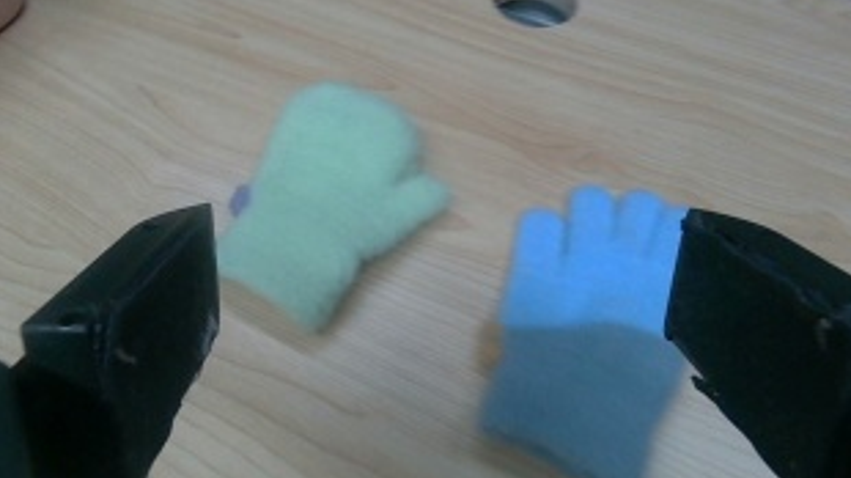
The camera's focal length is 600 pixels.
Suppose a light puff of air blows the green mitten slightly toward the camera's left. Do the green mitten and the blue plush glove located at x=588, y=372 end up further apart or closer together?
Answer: further apart
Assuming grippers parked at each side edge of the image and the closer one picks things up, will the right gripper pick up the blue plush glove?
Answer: yes
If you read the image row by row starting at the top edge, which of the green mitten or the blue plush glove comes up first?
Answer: the green mitten
